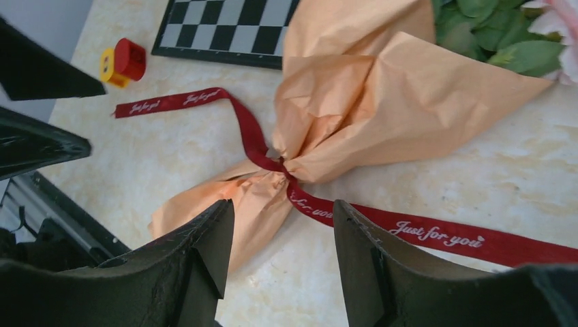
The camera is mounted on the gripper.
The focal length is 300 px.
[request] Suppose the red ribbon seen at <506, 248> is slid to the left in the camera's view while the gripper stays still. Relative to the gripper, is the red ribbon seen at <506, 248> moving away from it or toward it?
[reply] toward it
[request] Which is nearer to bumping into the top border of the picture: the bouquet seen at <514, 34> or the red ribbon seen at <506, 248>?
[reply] the bouquet
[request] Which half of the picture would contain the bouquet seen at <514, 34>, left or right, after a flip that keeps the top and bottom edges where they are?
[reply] left
